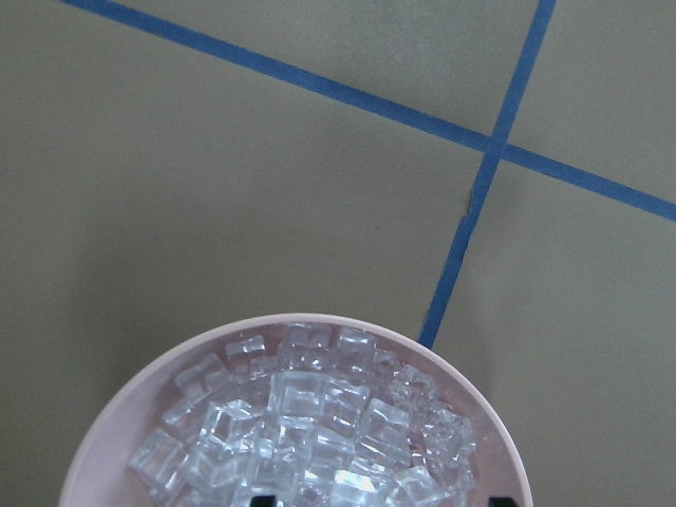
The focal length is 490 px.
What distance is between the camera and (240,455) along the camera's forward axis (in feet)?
0.811

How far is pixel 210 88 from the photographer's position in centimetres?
28.8

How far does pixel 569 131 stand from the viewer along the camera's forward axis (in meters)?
0.298

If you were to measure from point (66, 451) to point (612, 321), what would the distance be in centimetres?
34.7

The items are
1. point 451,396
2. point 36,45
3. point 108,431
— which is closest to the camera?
point 108,431

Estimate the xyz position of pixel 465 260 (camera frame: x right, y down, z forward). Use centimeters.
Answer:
(7.7, 0.5, 30.0)

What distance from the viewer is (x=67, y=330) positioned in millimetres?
293

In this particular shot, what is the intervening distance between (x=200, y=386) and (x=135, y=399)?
0.039 metres

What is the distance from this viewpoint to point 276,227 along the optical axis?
295 millimetres

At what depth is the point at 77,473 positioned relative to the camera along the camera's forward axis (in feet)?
0.648

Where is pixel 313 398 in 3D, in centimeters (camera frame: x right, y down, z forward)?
(-1.2, 7.0, 23.4)

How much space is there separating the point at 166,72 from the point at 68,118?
6.4 centimetres

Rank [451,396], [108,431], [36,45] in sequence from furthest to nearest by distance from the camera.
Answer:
[36,45]
[451,396]
[108,431]

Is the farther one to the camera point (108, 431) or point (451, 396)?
point (451, 396)

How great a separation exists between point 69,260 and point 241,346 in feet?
0.408

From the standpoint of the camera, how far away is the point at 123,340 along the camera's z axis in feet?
0.967

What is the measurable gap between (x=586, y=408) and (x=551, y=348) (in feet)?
0.151

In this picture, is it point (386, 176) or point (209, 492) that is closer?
point (209, 492)

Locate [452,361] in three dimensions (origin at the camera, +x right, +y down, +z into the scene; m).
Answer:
(0.071, 0.068, 0.304)

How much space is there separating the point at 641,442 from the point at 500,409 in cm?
9.6

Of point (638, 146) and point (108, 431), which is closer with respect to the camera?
point (108, 431)

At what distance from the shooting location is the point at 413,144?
0.295 metres

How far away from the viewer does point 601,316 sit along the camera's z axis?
306mm
